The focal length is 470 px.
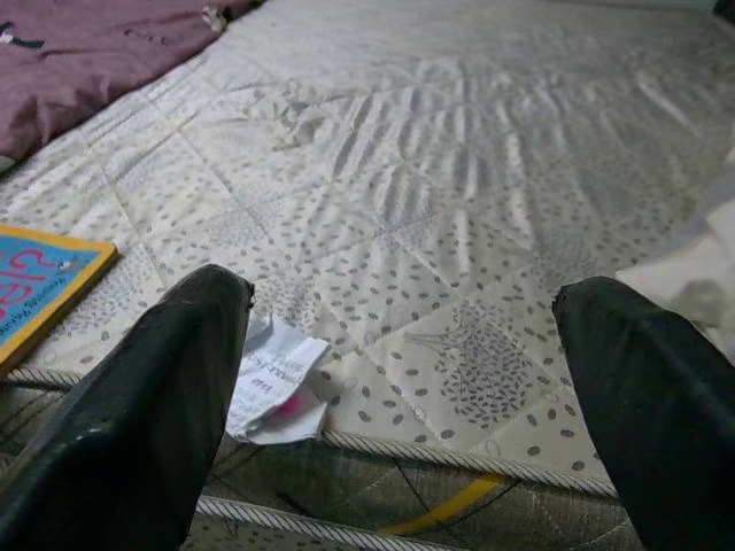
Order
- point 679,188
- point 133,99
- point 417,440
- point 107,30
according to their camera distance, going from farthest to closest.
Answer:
point 107,30 > point 133,99 > point 679,188 > point 417,440

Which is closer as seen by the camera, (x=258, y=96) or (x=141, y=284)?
(x=141, y=284)

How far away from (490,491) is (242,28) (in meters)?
0.911

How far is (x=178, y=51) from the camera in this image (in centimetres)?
75.3

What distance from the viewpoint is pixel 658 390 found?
0.223ft

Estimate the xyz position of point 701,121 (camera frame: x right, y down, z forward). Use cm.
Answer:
(49.8, -22.6, 69.8)

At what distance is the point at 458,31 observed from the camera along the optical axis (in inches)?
37.93

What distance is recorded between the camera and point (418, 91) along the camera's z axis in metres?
0.709

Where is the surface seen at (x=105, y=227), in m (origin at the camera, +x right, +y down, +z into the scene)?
(-0.240, -0.041, 0.428)

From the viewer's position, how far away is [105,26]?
0.782 metres

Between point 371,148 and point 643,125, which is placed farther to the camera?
point 643,125

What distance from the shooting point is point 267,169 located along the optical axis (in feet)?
1.695

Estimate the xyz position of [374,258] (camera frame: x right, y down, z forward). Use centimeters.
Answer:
(0.7, -1.2, 41.1)

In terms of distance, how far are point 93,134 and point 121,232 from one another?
0.208 m

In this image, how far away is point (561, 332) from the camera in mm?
103

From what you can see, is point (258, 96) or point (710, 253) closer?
point (710, 253)

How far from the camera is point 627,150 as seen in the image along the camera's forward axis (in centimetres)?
60.5

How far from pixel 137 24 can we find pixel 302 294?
695 mm

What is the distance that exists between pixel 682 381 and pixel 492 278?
1.126ft

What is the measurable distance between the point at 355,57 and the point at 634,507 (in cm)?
84.0

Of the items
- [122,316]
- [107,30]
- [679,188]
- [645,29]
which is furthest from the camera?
[645,29]

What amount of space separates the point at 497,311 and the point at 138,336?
0.335 meters

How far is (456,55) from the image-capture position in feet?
2.769
